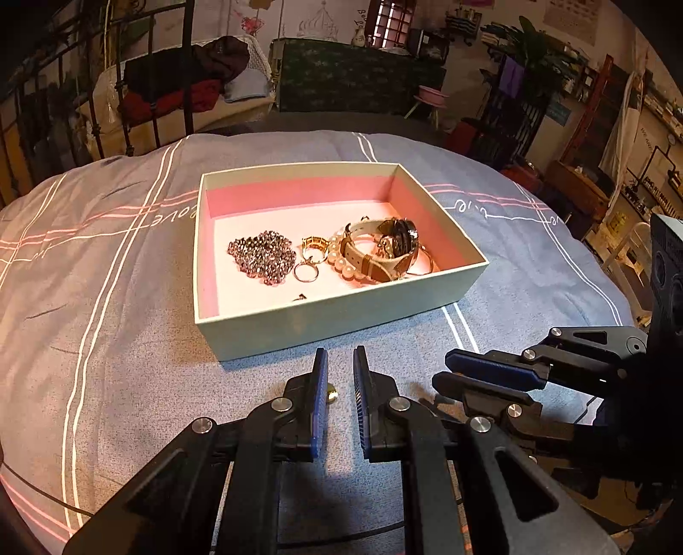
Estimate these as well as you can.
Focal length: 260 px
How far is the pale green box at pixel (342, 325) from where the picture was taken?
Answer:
In this image, the depth of the pale green box at pixel (342, 325) is roughly 16.3 centimetres.
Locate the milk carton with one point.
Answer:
This photo doesn't show any milk carton.
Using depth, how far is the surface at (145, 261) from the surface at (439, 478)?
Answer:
The actual distance between the surface at (145, 261) and the surface at (439, 478) is close to 26.4 centimetres.
